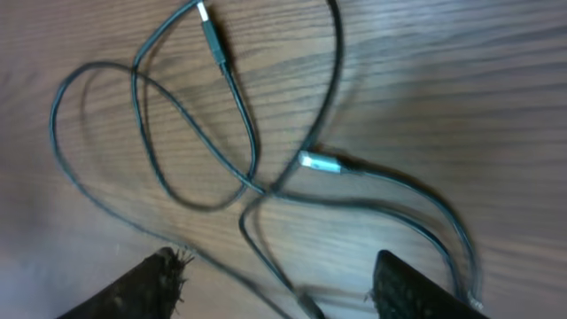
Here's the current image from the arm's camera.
1. how far is it the spot at pixel (x=34, y=110) to the spot at pixel (x=177, y=178)
A) 0.202 meters B) 0.287 meters
A)
2. how far is it the spot at pixel (x=429, y=113) to the spot at pixel (x=339, y=139)
A) 0.037 meters B) 0.024 meters C) 0.086 meters D) 0.056 meters
D)
3. how far is it the spot at pixel (x=207, y=162) to the spot at pixel (x=475, y=140)
A) 0.423 meters B) 0.194 meters
B)
4. the depth at the spot at pixel (x=207, y=162)?
A) 0.488 meters B) 0.347 meters C) 0.687 meters D) 0.247 meters
D)
5. the spot at pixel (x=339, y=139) further from lens than the spot at pixel (x=475, y=140)
A) No B) Yes
B)
